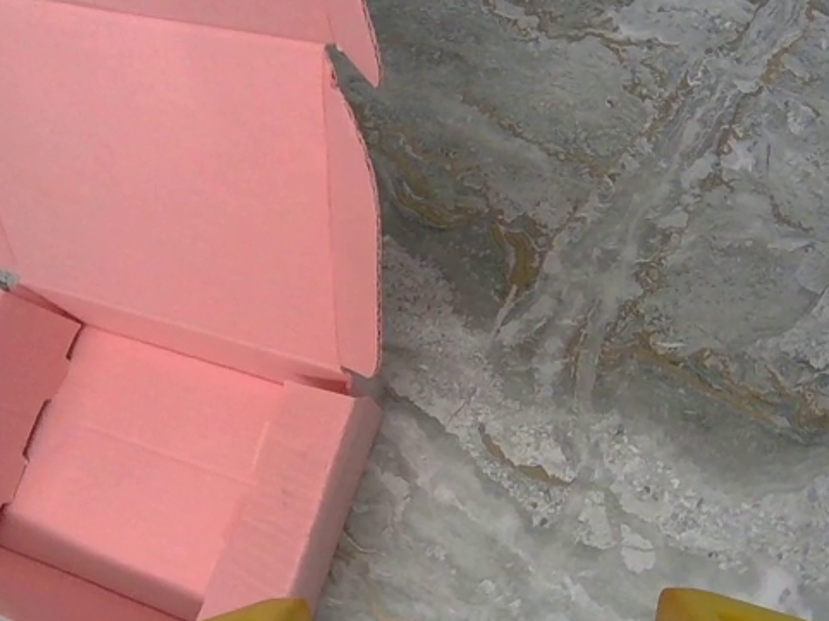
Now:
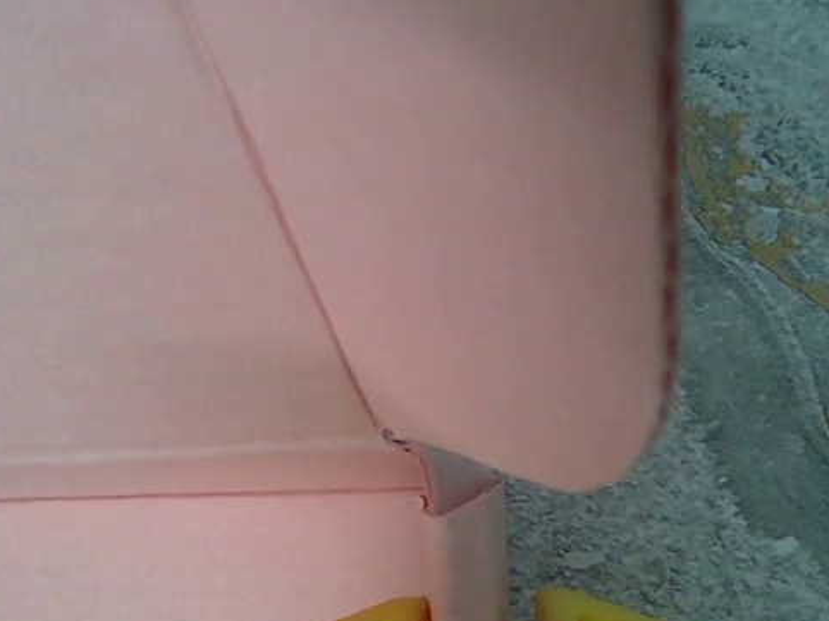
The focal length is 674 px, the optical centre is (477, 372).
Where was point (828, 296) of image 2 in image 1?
[394, 156]
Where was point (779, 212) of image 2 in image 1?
[378, 132]
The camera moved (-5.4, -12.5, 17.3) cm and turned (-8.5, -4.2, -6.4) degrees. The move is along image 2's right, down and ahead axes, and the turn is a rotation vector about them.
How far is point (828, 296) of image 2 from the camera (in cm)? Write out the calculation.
Same point in image 1: (394, 156)
Lens distortion: small
Without the rotation = (394, 156) rotated by (8.5, 4.2, 6.4) degrees = (472, 35)
Shift in x = 472 − 828 = -356 px
Pixels from centre = 472 − 477 = -5 px
Depth = (focal length × move right − pixels from centre × move ahead) / shift = (674 × (-5.4) − (-5) × 17.3) / (-356) = (-3639.6 − (-86.5)) / (-356) = -3553.1 / (-356) = 10.0 cm
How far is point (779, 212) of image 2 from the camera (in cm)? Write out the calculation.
Same point in image 1: (378, 132)
Lens distortion: small
Without the rotation = (378, 132) rotated by (8.5, 4.2, 6.4) degrees = (458, 7)
Shift in x = 458 − 779 = -321 px
Pixels from centre = 458 − 477 = -19 px
Depth = (focal length × move right − pixels from centre × move ahead) / shift = (674 × (-5.4) − (-19) × 17.3) / (-321) = (-3639.6 − (-328.7)) / (-321) = -3310.9 / (-321) = 10.3 cm
